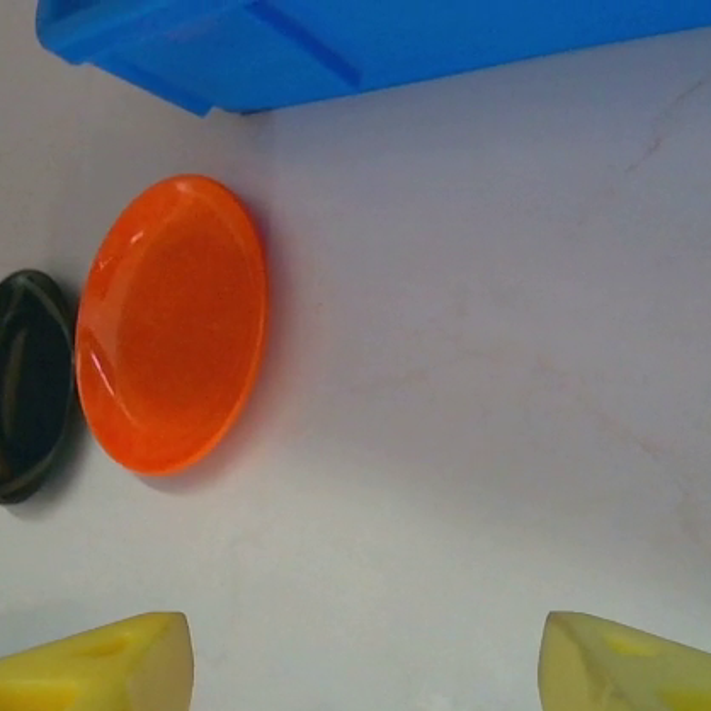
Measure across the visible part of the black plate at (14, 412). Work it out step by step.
Physical size ≈ 14.5 cm
Edge pixels: (16, 273), (16, 500)
Apparent size = 500 − 273 = 227 px
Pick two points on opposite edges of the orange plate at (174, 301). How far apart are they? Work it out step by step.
Physical size ≈ 14.8 cm
Edge pixels: (147, 473), (196, 177)
Apparent size = √((196 − 147)² + (473 − 177)²) = 300 px
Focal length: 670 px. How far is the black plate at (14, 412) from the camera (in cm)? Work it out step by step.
Depth = focal length × physical size ÷ apparent size = 670 × 14.5 ÷ 227 = 42.8 cm
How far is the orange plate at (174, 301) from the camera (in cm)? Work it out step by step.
Depth = focal length × physical size ÷ apparent size = 670 × 14.8 ÷ 300 = 33.1 cm
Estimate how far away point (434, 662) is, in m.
0.245
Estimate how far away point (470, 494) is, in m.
0.242
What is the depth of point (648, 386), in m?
0.208
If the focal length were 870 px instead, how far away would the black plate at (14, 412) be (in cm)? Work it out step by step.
Depth = focal length × physical size ÷ apparent size = 870 × 14.5 ÷ 227 = 55.6 cm
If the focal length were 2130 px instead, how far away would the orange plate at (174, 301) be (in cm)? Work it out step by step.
Depth = focal length × physical size ÷ apparent size = 2130 × 14.8 ÷ 300 = 105.1 cm
